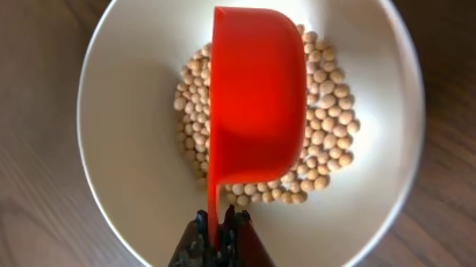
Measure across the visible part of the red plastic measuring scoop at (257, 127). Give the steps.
True span ~ 2.5 cm
Endpoints: (210, 126), (303, 128)
Apparent span = sqrt((303 - 210)**2 + (128 - 126)**2) = 93 px
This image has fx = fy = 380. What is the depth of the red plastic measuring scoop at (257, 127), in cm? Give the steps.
Distance = focal length * true span / apparent span = 380 * 2.5 / 93 = 10.2 cm
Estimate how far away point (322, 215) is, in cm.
19.3
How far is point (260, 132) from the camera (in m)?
0.094
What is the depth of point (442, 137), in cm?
21.6
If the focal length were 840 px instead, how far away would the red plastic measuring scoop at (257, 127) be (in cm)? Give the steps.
Distance = focal length * true span / apparent span = 840 * 2.5 / 93 = 22.6 cm
